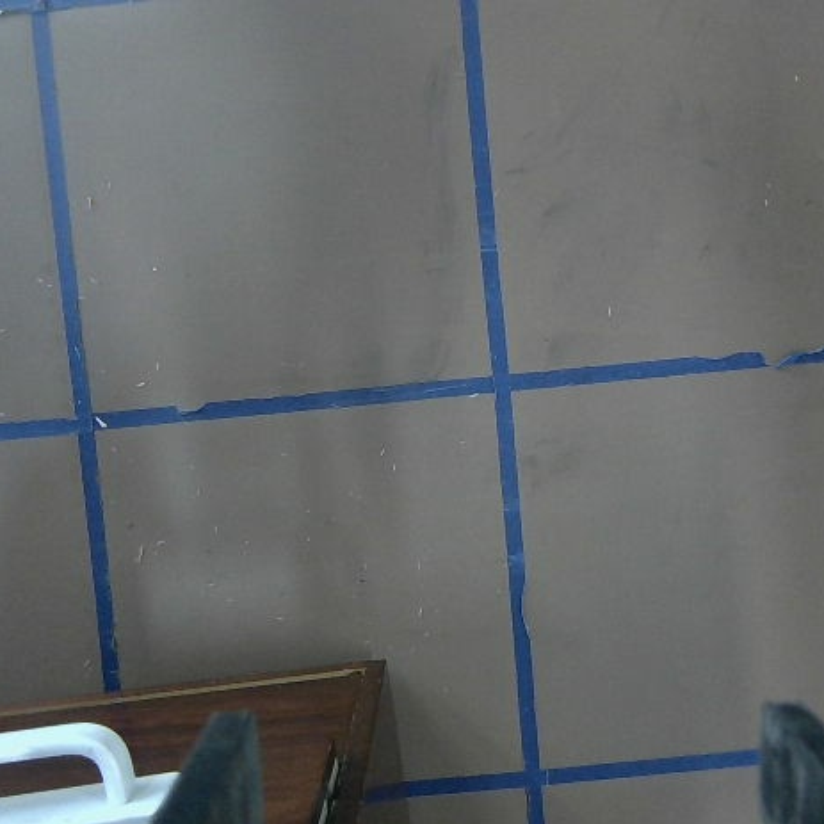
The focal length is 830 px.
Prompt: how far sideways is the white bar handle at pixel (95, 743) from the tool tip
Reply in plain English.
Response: To be in line with the white bar handle at pixel (95, 743), the fingertips should slide 6.6 inches to the left.

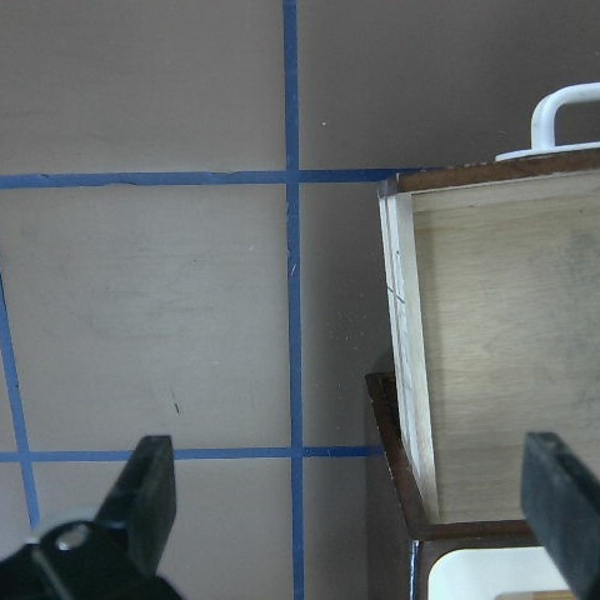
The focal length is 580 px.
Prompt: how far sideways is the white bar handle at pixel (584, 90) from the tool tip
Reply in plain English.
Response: To be in line with the white bar handle at pixel (584, 90), the fingertips should slide 5.0 inches to the right.

